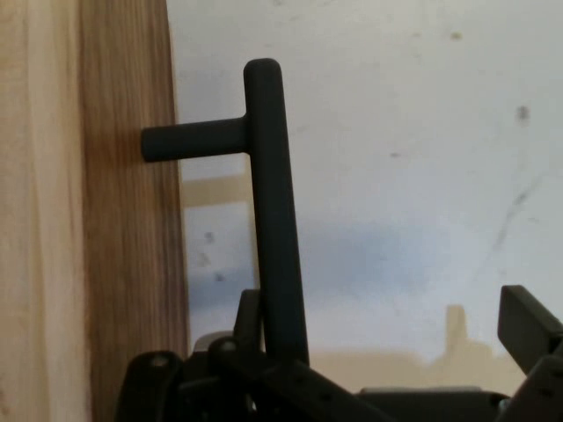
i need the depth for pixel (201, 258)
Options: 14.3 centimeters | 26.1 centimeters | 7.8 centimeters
26.1 centimeters
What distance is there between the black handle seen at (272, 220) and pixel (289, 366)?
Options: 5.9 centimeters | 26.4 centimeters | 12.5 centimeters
5.9 centimeters
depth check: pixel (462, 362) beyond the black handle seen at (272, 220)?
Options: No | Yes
Yes
